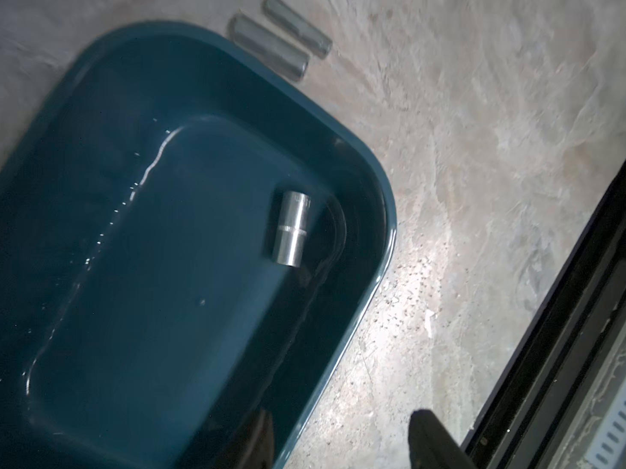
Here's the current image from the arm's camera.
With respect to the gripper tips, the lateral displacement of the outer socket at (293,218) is 1.3 inches to the left.
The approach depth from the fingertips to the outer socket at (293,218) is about 5.0 inches.
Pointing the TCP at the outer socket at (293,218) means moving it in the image up.
